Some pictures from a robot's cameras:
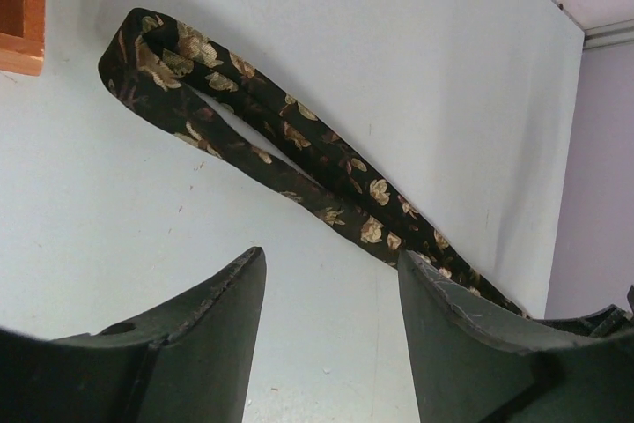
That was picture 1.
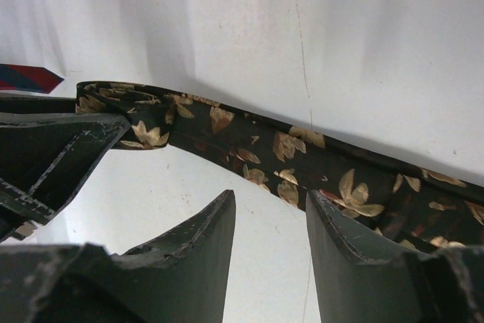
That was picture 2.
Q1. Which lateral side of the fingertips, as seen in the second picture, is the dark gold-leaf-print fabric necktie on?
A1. right

